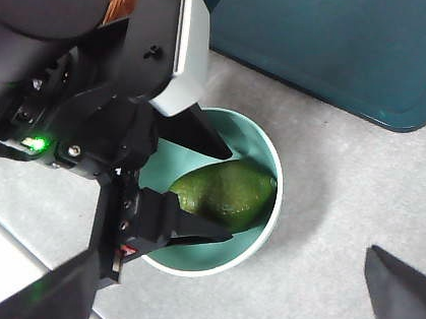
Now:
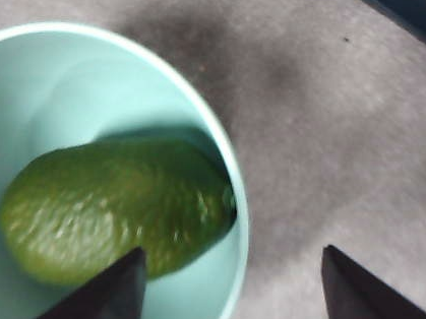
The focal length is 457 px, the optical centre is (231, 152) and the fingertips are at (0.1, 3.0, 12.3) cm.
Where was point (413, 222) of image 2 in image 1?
[372, 202]
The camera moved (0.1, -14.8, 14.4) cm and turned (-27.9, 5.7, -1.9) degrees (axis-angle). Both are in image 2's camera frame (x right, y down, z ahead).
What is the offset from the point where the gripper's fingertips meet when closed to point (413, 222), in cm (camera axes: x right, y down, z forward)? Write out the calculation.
Match in image 1: (372, 202)
Lens distortion: small
With the camera's turn undone = (372, 202) rotated by (27.9, -5.7, 1.9) degrees = (332, -24)
Parallax in y = -24 − 222 = -246 px
Pixels from centre = -24 − 152 = -176 px
Depth = (focal length × move down − pixels from centre × move ahead) ÷ parallax = (457 × (-14.8) − (-176) × 14.4) ÷ (-246) = (-6763.6 − (-2534.4)) ÷ (-246) = -4229.2 ÷ (-246) = 17.2 cm
Right of the camera = (x − centre x) × depth ÷ focal length = (413 − 231) × 17.2 ÷ 457 = 6.8 cm
Down from the camera = (y − centre y) × depth ÷ focal length = (222 − 152) × 17.2 ÷ 457 = 2.6 cm
From the fingertips = (right, down, depth) − fingertips = (6.8, 2.6, 17.2) − (0.1, 3.0, 12.3) = (6.7, -0.4, 4.9) cm
Between the fingers? no
